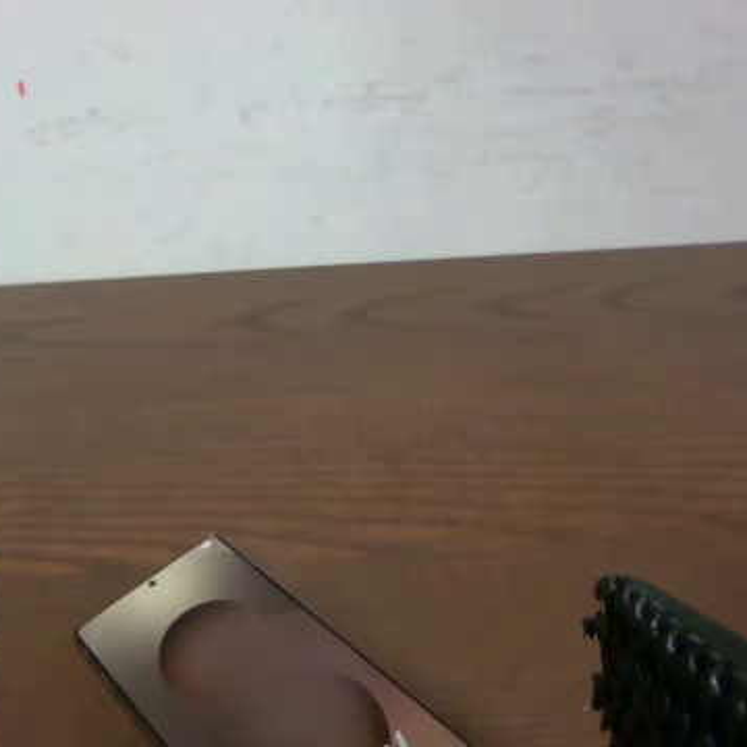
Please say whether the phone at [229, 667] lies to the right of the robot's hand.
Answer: No.
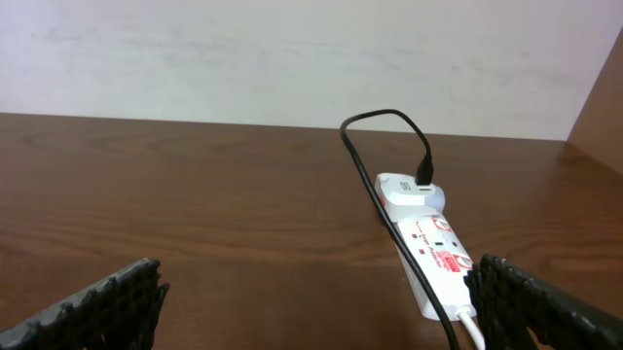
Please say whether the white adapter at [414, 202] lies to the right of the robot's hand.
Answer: Yes.
